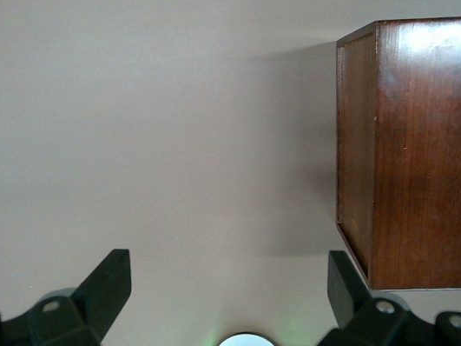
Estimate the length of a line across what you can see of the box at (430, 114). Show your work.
Actual span: about 33.5 cm
Edges: (430, 19), (430, 287)
Span in pixels = 287 - 19 = 268 px
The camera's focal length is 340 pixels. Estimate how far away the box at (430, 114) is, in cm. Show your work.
Distance = focal length * actual span / span in pixels = 340 * 33.5 / 268 = 42.5 cm
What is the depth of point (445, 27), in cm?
38.2
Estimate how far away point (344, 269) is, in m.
0.131
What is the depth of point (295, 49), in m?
0.596
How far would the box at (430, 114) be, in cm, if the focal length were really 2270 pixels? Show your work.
Distance = focal length * actual span / span in pixels = 2270 * 33.5 / 268 = 283.8 cm
